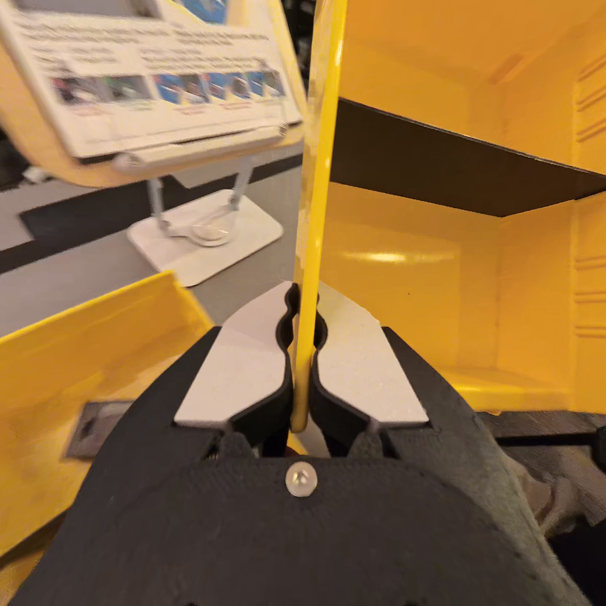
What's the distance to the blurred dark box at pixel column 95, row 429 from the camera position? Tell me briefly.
I'd estimate 25.2 centimeters.
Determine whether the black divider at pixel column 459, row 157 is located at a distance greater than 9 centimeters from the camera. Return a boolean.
True
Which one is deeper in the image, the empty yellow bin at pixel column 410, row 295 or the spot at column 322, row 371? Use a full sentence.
The empty yellow bin at pixel column 410, row 295 sits farther back.
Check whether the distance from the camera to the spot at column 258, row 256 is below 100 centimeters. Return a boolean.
True
